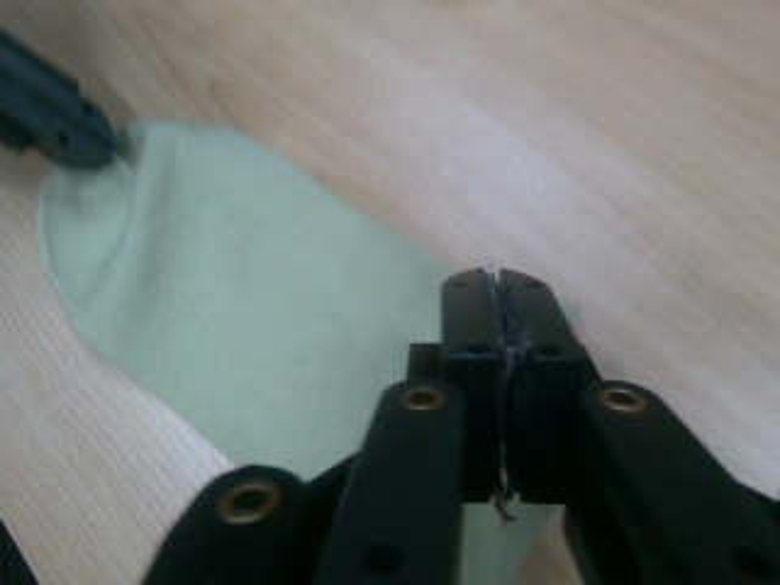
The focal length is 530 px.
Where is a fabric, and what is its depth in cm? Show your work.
Pixel: (247, 293)
Edges: (154, 390), (299, 171)
Size in the image = √((299 − 154)² + (390 − 171)²) = 263 px
Real size ≈ 7.7 cm
Distance = focal length × real size / size in the image = 530 × 7.7 / 263 = 15.5 cm
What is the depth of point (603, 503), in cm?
6.7
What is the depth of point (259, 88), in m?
0.18
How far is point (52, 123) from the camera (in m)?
0.15
